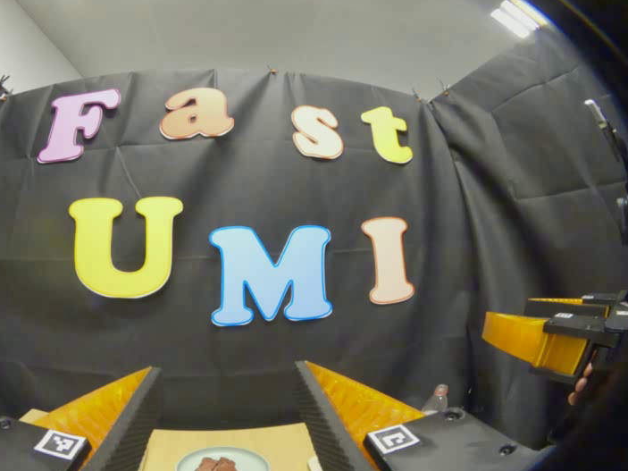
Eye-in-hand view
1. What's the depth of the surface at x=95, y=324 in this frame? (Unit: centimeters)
60.7 cm
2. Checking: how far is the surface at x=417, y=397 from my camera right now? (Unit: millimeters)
915 mm
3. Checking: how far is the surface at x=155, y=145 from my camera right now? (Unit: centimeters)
79.5 cm
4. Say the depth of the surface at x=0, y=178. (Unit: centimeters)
51.5 cm
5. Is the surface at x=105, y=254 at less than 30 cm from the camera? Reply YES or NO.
NO
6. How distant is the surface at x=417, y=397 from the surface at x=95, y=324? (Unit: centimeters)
119.5 cm
